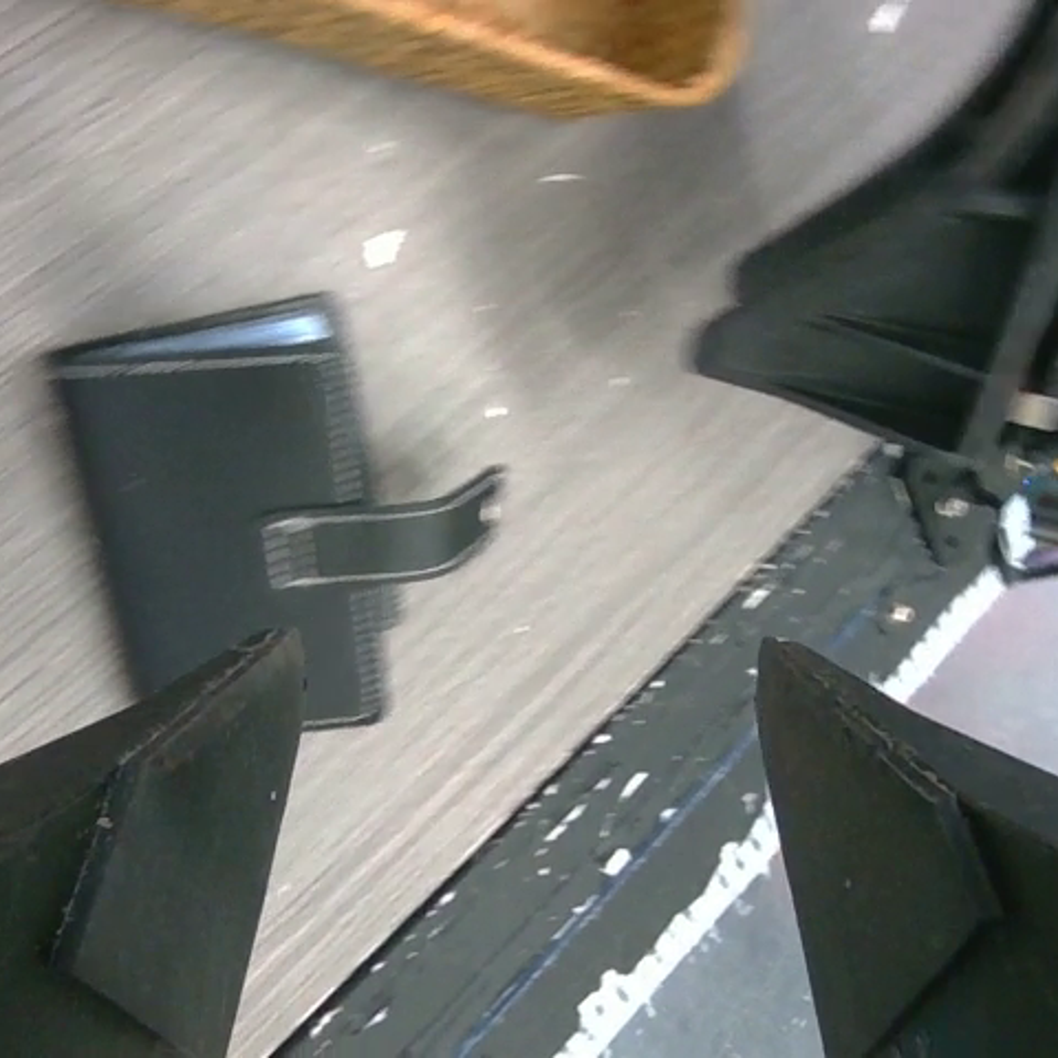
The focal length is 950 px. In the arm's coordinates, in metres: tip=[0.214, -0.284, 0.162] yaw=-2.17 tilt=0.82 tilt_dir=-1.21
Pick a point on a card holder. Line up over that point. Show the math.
Card holder: at (252, 541)
Where the gripper would land: (295, 518)
Error right in the picture ≈ -0.010 m
Error up in the picture ≈ -0.005 m
Picture right, in the arm's axes = (cos(yaw), sin(yaw)) = (cos(-2.17), sin(-2.17)) = (-0.564, -0.826)
Picture up, in the arm's axes = (-sin(yaw), cos(yaw)) = (0.826, -0.564)
Move = error right × picture right + error up × picture up = -0.010 × (-0.564, -0.826) + (-0.005) × (0.826, -0.564) = (0.002, 0.011) m
Goal = tip + move = (0.214, -0.284) + (0.002, 0.011) = (0.216, -0.273) m
Length of the move = √(0.002² + 0.011²) = 0.011 m
Lined up before moving (within 0.02 m)? 0.011 < 0.02, so yes
